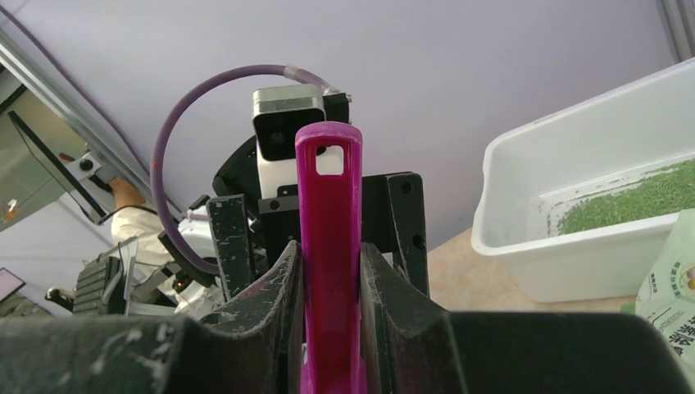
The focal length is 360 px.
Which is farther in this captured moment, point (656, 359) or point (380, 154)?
point (380, 154)

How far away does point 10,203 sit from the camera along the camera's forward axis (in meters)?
3.02

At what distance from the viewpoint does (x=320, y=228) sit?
0.13 metres

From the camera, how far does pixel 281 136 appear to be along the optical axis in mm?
213

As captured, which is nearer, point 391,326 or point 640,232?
point 391,326

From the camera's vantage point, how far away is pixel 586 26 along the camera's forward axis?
648 millimetres

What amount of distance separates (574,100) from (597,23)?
0.457 feet

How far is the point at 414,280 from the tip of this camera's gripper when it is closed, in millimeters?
70

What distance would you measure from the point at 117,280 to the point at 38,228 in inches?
130.58

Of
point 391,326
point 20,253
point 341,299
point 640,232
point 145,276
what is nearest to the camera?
point 391,326

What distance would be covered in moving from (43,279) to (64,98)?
3.16 meters

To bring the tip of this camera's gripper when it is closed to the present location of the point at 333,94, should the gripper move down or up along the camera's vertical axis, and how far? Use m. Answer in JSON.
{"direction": "up", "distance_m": 0.082}

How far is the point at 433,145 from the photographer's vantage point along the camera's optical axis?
74.2cm

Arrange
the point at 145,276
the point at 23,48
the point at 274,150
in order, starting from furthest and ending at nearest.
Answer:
the point at 145,276
the point at 23,48
the point at 274,150

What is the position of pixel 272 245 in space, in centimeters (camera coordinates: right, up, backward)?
(-4.9, -3.0, -23.1)

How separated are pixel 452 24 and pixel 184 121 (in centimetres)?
55.8

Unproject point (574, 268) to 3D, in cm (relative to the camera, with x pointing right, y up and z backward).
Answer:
(28.1, -8.5, -43.7)

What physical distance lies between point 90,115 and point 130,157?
0.355 ft

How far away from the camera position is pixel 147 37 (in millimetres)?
658

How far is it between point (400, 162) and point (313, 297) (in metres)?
0.65

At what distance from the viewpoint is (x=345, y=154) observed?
121 mm

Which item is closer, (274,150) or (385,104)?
(274,150)

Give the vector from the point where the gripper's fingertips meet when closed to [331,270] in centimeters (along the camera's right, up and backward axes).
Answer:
(-0.2, -0.6, 1.8)

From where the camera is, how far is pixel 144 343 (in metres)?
0.03

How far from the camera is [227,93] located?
0.70 metres

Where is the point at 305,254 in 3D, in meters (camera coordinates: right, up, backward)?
(-0.016, -0.020, -0.130)

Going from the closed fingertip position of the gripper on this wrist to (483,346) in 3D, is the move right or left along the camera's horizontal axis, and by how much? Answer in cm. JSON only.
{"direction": "right", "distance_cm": 1.7}
